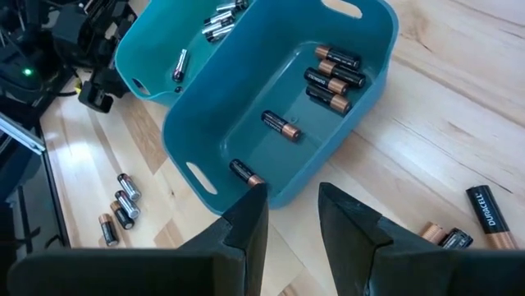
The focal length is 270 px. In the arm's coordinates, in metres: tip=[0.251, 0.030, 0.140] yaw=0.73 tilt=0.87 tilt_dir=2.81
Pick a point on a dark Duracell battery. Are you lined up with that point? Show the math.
Dark Duracell battery: at (500, 238)
Going straight down, the gripper lands at: (363, 226)
Error right in the image ≈ 0.088 m
Error up in the image ≈ -0.013 m
Image right, in the arm's axes = (cos(yaw), sin(yaw)) = (cos(0.73), sin(0.73)) = (0.745, 0.667)
Image up, in the arm's axes = (-sin(yaw), cos(yaw)) = (-0.667, 0.745)
Move = error right · image right + error up · image up = 0.088 · (0.745, 0.667) + (-0.013) · (-0.667, 0.745) = (0.074, 0.049) m
New position = tip + move = (0.251, 0.030) + (0.074, 0.049) = (0.325, 0.079) m
Length of the move = √(0.074² + 0.049²) = 0.089 m
Lined up (within 0.02 m)? 0.089 ≥ 0.02, so no
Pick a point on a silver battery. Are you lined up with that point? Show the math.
Silver battery: at (130, 206)
Going straight down, the gripper lands at: (363, 226)
Error right in the image ≈ -0.292 m
Error up in the image ≈ 0.036 m
Image right, in the arm's axes = (cos(yaw), sin(yaw)) = (cos(0.73), sin(0.73)) = (0.745, 0.667)
Image up, in the arm's axes = (-sin(yaw), cos(yaw)) = (-0.667, 0.745)
Move = error right · image right + error up · image up = -0.292 · (0.745, 0.667) + 0.036 · (-0.667, 0.745) = (-0.242, -0.168) m
New position = tip + move = (0.251, 0.030) + (-0.242, -0.168) = (0.009, -0.138) m
Length of the move = √((-0.242)² + (-0.168)²) = 0.295 m
Lined up (within 0.02 m)? 0.295 ≥ 0.02, so no
